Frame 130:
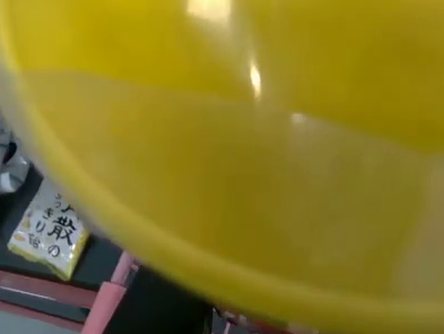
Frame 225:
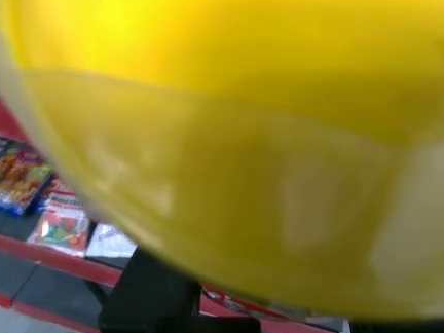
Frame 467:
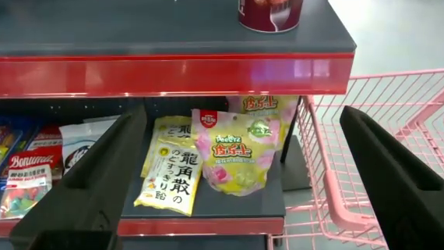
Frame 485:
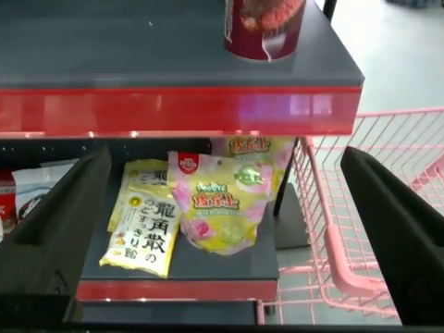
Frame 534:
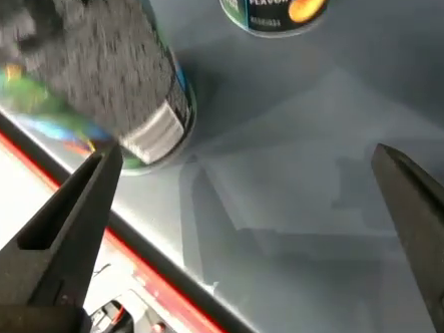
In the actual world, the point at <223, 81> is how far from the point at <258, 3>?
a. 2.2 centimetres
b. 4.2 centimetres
b

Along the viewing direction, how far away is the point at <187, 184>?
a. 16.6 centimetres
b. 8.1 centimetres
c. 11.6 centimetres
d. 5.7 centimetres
a

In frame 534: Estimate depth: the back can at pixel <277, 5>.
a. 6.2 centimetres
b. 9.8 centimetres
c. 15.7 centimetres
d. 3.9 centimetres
c

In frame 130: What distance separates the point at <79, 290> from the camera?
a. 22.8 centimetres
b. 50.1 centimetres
b

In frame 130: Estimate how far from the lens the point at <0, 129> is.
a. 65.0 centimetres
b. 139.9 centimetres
a

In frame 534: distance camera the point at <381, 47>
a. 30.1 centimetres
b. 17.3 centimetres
b

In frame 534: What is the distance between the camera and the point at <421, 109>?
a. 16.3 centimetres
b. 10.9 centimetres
a

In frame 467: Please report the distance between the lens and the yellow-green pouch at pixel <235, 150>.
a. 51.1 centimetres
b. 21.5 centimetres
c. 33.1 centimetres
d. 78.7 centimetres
a

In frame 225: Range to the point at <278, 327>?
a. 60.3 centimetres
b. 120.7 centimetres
a

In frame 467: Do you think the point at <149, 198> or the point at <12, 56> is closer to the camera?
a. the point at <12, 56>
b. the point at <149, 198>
a

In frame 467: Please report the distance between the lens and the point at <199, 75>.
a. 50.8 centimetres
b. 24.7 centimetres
b

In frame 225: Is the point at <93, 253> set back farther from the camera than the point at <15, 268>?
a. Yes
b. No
b

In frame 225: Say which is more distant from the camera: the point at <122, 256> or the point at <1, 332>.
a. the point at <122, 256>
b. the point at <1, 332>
b

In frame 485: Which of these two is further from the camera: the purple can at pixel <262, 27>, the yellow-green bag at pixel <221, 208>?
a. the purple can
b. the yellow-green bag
b

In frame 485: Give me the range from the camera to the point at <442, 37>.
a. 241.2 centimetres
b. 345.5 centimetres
a

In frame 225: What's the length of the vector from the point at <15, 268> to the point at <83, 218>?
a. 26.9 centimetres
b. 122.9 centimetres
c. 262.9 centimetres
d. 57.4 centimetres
d

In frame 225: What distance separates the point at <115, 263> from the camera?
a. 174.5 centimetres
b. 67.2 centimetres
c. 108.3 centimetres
b

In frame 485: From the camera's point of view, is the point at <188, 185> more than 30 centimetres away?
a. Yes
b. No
a

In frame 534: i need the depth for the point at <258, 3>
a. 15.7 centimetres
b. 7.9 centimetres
a

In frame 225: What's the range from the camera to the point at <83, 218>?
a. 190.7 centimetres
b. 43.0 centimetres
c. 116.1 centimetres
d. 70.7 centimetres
d

